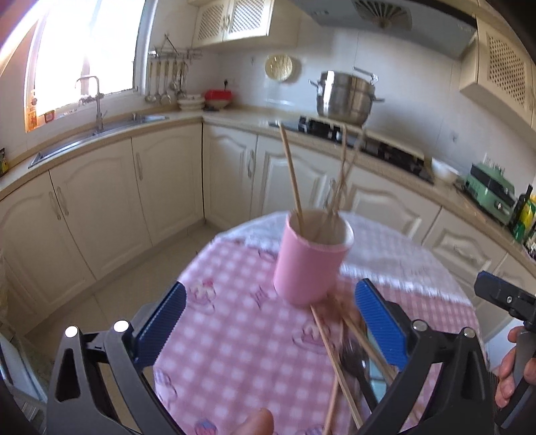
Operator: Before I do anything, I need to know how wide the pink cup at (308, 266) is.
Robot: About 7.3 cm.
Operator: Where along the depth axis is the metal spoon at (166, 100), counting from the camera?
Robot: About 121.0 cm.
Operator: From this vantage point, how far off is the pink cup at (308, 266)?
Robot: About 21.8 cm.
